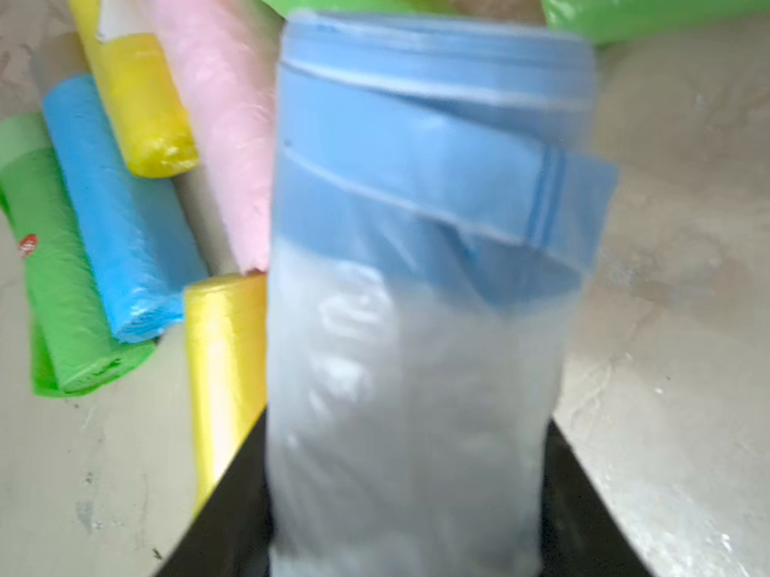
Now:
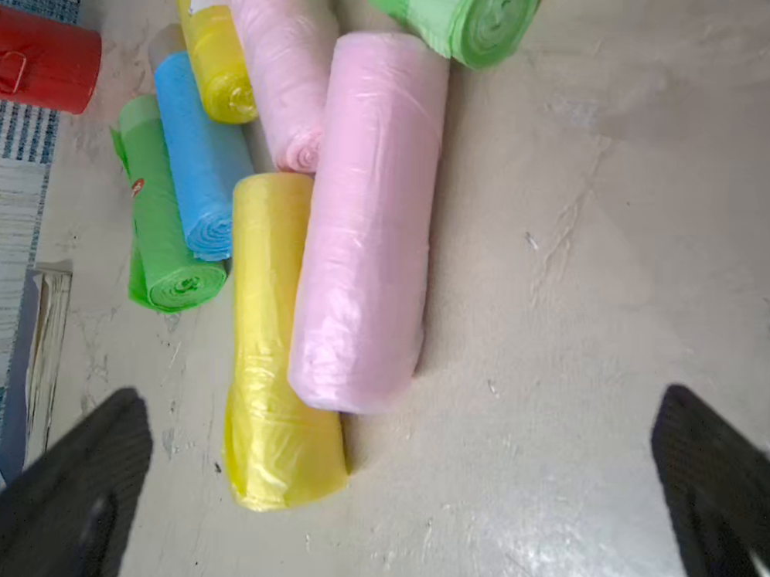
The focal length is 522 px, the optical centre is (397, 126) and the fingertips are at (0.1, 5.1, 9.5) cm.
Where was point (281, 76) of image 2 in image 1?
[252, 174]
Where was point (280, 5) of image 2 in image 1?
[242, 70]
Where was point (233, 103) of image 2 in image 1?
[166, 162]
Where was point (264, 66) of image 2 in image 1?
[226, 153]
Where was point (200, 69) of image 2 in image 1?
[122, 120]
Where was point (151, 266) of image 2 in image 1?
[60, 352]
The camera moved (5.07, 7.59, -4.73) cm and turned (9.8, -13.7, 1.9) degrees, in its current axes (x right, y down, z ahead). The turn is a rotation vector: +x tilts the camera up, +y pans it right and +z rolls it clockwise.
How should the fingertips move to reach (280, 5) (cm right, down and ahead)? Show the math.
In image 1: (242, 70)
Lens distortion: small
Without the rotation = (242, 70) rotated by (-9.8, 13.7, -1.9) degrees = (371, 163)
Parallax in y = 163 - 5 = 158 px
Pixels from centre = 163 - 126 = 37 px
Depth = (focal length × move down - pixels from centre × move ahead) / parallax = (522 × 7.59 - 37 × (-4.73)) / 158 = (3961.98 - (-175.01)) / 158 = 4136.99 / 158 = 26.2 cm
Right of the camera ≈ -5.9 cm
Down from the camera ≈ -5.6 cm
From the fingertips = (right, down, depth) - fingertips = (-5.9, -5.6, 26.2) - (0.1, 5.1, 9.5) = (-6.0, -10.7, 16.7) cm
Would the fingertips close on that exact spot? no
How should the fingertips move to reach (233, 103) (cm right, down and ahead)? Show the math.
In image 1: (166, 162)
Lens distortion: small
Without the rotation = (166, 162) rotated by (-9.8, 13.7, -1.9) degrees = (302, 253)
Parallax in y = 253 - 103 = 150 px
Pixels from centre = 253 - 126 = 127 px
Depth = (focal length × move down - pixels from centre × move ahead) / parallax = (522 × 7.59 - 127 × (-4.73)) / 150 = (3961.98 - (-600.71)) / 150 = 4562.69 / 150 = 30.4 cm
Right of the camera = (x - centre x) × depth / focal length = (233 - 397) × 30.4 / 522 = -9.6 cm
Down from the camera = (y - centre y) × depth / focal length = (103 - 126) × 30.4 / 522 = -1.3 cm
From the fingertips = (right, down, depth) - fingertips = (-9.6, -1.3, 30.4) - (0.1, 5.1, 9.5) = (-9.7, -6.4, 20.9) cm
Would the fingertips close on that exact spot? no
